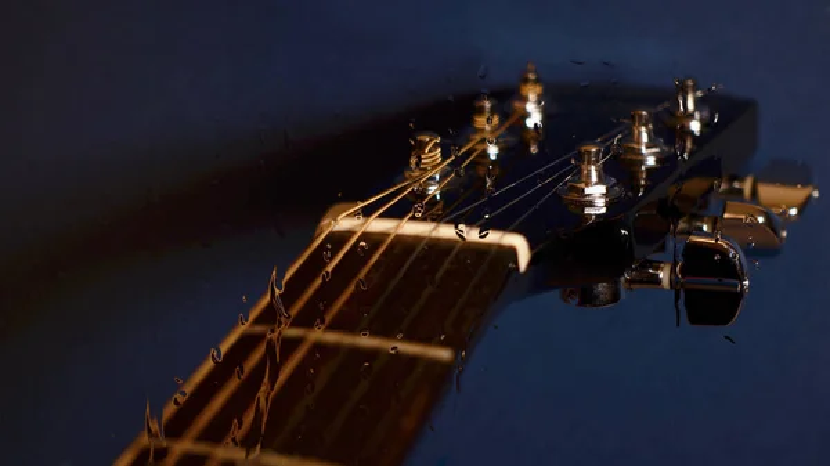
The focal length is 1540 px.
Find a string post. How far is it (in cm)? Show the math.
Location: (531, 107)
Edge pixels: (530, 62), (533, 152)
Size in the image = √((533 − 530)² + (152 − 62)²) = 90 px
Actual size ≈ 2.3 cm
Distance = focal length × actual size ÷ size in the image = 1540 × 2.3 ÷ 90 = 39.4 cm
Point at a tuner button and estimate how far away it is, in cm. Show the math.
Location: (775, 188)
Edge pixels: (718, 187), (818, 190)
Size in the image = √((818 − 718)² + (190 − 187)²) = 100 px
Actual size ≈ 2.3 cm
Distance = focal length × actual size ÷ size in the image = 1540 × 2.3 ÷ 100 = 35.4 cm
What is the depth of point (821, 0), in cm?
40.9
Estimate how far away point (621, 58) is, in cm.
42.1
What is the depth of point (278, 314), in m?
0.296
